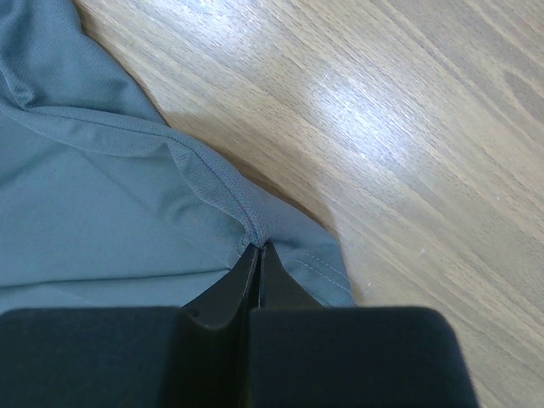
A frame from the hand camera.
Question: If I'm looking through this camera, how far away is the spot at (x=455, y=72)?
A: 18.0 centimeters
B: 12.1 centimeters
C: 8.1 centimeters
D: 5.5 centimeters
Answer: A

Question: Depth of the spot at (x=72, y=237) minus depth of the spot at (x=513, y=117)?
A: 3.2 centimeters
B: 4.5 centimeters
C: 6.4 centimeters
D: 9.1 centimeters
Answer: A

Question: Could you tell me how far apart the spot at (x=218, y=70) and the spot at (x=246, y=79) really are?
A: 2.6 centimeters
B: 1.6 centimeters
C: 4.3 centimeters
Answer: B

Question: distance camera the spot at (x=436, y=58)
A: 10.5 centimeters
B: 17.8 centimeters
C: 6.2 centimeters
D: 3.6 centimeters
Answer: B

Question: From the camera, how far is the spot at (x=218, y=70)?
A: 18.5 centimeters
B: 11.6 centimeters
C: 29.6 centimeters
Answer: A

